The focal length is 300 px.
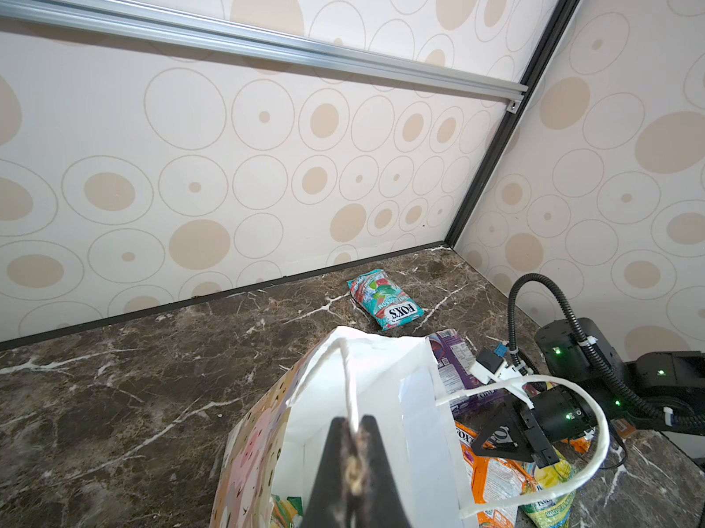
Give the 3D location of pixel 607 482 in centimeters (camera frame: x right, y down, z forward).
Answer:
(43.1, 34.5, 49.8)

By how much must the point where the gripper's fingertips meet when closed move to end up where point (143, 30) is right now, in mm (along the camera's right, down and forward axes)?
(-231, -293, 231)

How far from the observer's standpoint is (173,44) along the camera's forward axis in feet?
1.208

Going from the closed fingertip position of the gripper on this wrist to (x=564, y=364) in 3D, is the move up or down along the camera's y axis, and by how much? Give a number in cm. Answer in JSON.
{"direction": "down", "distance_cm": 6.9}

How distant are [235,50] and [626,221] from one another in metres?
0.812

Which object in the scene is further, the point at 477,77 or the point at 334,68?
the point at 477,77

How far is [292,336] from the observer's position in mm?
567

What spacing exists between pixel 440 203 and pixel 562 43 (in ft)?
1.422

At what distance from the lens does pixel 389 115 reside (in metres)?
0.606

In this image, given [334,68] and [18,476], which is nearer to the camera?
[18,476]

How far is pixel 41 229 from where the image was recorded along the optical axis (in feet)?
1.348

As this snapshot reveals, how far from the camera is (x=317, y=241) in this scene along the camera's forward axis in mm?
713

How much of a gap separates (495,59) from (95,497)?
97.6 centimetres

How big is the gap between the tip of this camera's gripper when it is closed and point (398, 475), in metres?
0.179

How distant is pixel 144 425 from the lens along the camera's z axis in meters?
0.407

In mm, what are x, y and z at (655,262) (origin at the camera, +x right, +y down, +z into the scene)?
(635, -2, 617)

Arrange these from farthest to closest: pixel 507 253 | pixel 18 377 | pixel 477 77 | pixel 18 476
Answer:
pixel 507 253 → pixel 477 77 → pixel 18 377 → pixel 18 476

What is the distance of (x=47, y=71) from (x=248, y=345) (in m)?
0.425

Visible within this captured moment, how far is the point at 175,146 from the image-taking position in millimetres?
439

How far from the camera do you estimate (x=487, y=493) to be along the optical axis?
0.411 meters

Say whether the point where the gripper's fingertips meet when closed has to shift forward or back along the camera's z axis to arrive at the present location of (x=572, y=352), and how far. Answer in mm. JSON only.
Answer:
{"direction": "forward", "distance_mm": 271}

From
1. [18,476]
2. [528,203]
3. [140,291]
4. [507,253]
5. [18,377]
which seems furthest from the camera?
[507,253]

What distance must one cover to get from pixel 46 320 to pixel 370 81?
668 mm

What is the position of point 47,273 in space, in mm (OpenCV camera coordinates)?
(-462, 13, 445)

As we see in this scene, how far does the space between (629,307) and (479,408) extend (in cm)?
43.9

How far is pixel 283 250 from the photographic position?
0.673 metres
